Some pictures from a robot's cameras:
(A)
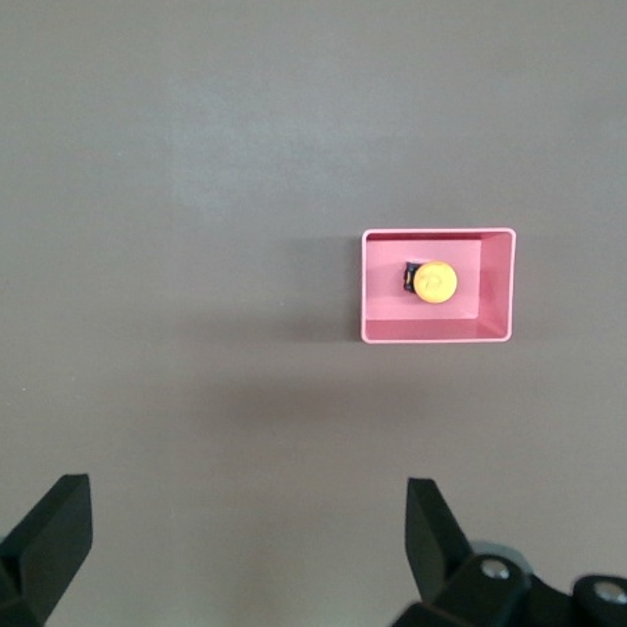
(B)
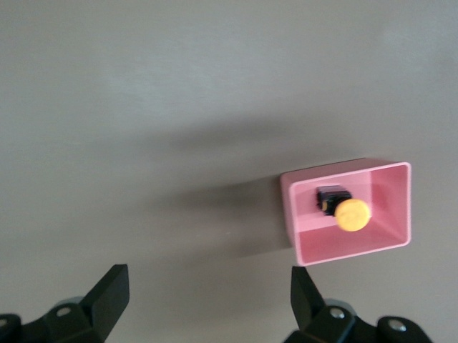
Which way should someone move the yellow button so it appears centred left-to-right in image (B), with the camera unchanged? Left
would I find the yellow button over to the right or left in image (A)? Right
